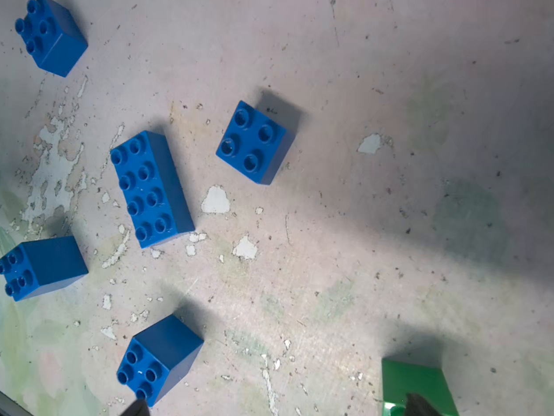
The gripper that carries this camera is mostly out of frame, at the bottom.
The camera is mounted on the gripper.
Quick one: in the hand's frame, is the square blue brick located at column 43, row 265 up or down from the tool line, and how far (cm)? Go 2.5 cm down.
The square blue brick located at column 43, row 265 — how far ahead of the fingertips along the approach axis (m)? 0.120 m.
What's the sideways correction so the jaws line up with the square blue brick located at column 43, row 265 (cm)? Approximately 16.5 cm left.
